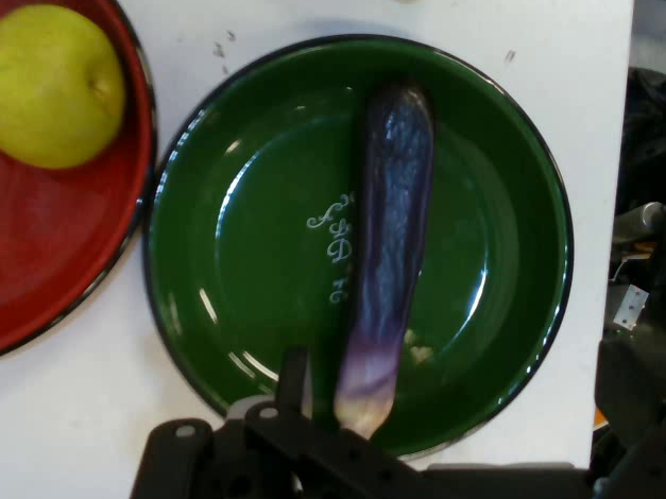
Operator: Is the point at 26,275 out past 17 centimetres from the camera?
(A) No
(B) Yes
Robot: B
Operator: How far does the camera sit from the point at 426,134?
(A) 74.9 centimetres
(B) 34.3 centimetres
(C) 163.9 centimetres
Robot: B
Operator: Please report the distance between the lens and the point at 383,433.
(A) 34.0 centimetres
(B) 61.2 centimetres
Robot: A
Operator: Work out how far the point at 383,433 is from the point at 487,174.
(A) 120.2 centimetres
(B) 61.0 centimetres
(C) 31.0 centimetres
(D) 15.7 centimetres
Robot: D
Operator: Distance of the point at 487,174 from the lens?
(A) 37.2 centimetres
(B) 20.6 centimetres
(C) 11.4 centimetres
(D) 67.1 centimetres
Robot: A
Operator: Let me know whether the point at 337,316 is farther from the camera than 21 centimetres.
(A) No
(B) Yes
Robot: B
